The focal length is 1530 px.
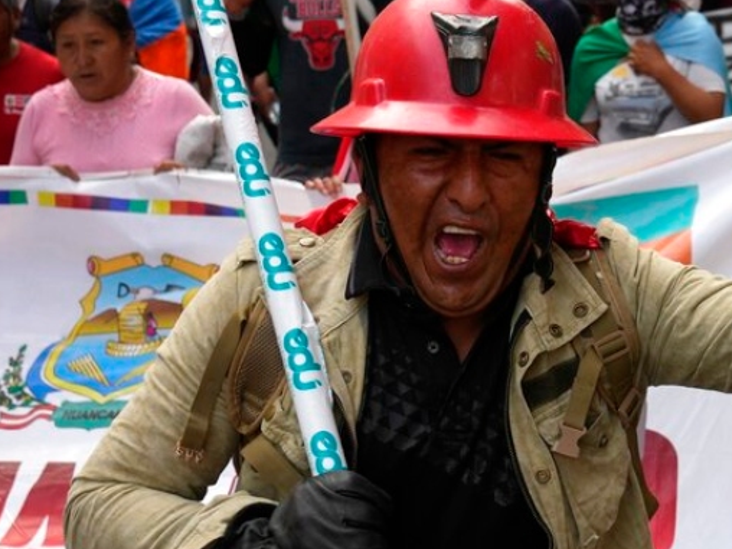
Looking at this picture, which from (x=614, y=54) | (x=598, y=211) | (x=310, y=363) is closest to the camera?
(x=310, y=363)

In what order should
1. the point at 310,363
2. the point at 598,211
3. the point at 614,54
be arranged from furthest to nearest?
the point at 614,54
the point at 598,211
the point at 310,363

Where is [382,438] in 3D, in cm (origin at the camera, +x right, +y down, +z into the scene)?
(2, 22, 207)

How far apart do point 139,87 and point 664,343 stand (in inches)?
127

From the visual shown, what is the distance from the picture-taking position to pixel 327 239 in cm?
223

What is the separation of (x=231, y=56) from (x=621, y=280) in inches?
27.1

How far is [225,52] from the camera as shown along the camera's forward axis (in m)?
2.33

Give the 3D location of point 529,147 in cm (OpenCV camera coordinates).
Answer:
(22, -17, 209)

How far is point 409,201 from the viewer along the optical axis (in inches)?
81.4

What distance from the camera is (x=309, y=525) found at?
6.10 feet

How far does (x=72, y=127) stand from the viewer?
4.96 meters

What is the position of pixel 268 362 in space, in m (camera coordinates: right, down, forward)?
(-0.13, 0.12, 2.08)

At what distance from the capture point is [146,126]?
4.92 metres

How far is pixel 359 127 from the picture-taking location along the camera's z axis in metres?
2.02

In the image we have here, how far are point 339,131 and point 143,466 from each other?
52cm

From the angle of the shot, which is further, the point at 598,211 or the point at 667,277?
the point at 598,211

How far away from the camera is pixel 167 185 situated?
4.70m

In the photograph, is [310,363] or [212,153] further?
[212,153]

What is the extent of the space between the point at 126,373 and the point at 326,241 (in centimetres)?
243

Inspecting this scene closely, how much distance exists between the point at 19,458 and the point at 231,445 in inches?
93.1

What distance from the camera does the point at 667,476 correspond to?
4060 millimetres

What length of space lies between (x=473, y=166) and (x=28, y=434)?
107 inches

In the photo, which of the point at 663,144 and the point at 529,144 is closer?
the point at 529,144
